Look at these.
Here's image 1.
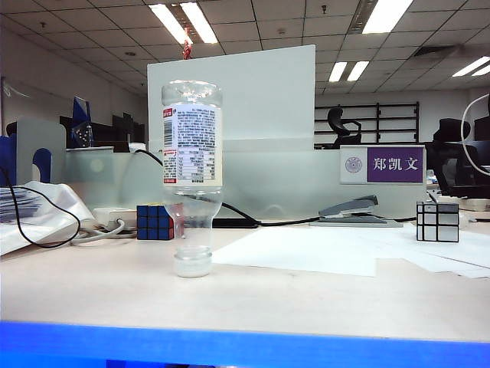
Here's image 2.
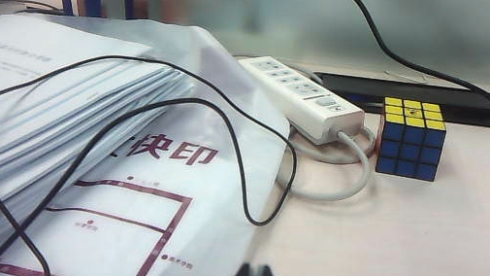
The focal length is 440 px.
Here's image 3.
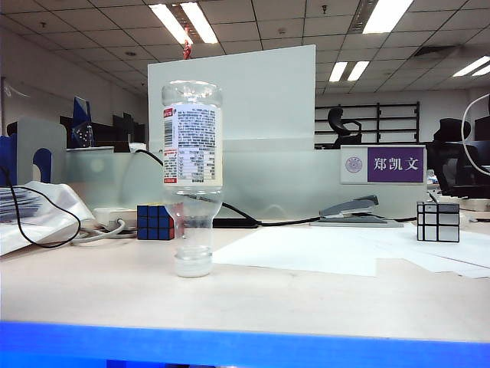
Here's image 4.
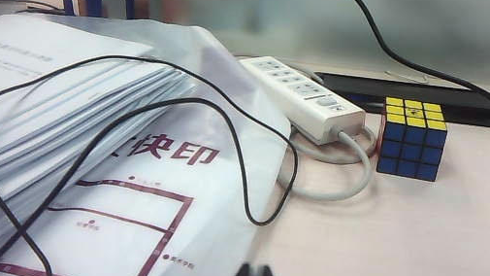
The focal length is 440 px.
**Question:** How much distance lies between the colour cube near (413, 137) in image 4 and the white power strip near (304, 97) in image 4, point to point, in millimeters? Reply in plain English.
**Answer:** Looks like 127 mm.

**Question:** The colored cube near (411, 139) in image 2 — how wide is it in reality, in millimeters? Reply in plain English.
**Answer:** 57 mm, roughly.

